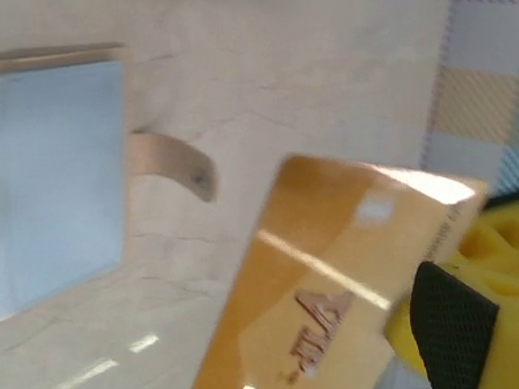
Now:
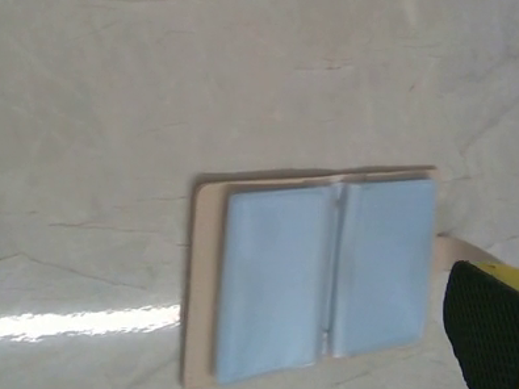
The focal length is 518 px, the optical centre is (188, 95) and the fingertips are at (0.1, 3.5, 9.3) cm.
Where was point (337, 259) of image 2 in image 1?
out of view
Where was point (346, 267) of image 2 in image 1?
out of view
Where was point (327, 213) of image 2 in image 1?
out of view
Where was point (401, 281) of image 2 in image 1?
[85, 200]
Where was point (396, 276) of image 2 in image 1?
[76, 195]
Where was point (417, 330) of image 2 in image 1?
[115, 252]
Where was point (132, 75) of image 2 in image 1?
out of view
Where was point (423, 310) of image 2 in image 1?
[120, 226]
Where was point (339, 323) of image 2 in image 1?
out of view
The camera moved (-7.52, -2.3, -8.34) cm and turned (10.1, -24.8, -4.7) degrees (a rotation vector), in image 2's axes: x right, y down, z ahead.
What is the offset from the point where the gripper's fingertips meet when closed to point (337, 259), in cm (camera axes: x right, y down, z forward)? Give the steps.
Same point in image 1: out of view, so can't triangulate
Depth ≈ 27.1 cm
Right of the camera = (x - centre x) * depth / focal length = (337 - 188) * 27.1 / 518 = 7.8 cm
Down from the camera = (y - centre y) * depth / focal length = (259 - 95) * 27.1 / 518 = 8.6 cm
Offset = (right, down, depth) - fingertips = (7.8, 8.6, 27.1) - (0.1, 3.5, 9.3) = (7.7, 5.1, 17.8) cm
Between the fingers? no
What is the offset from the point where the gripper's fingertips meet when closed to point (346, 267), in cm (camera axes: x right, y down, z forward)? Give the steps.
Same point in image 1: out of view, so can't triangulate
Depth ≈ 27.3 cm
Right of the camera ≈ 8.4 cm
Down from the camera ≈ 9.2 cm
Offset = (right, down, depth) - fingertips = (8.4, 9.2, 27.3) - (0.1, 3.5, 9.3) = (8.3, 5.7, 18.0) cm
Between the fingers? no
